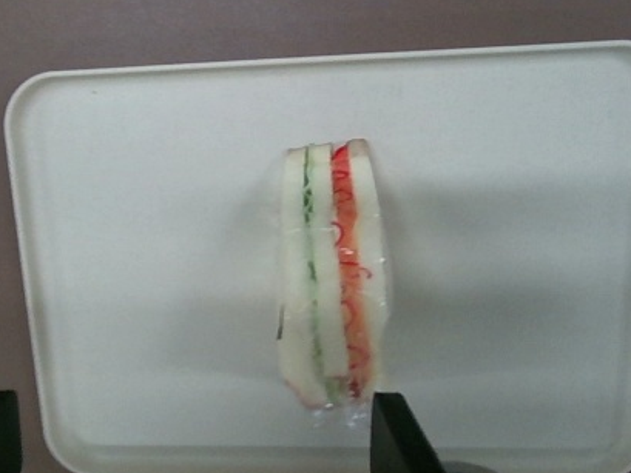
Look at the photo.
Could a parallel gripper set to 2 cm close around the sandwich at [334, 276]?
No
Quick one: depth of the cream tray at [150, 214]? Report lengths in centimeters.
37 cm
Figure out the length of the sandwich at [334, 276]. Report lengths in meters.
0.14 m
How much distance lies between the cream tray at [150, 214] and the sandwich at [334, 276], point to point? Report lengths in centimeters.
13 cm
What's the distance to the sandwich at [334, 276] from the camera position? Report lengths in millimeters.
292 mm
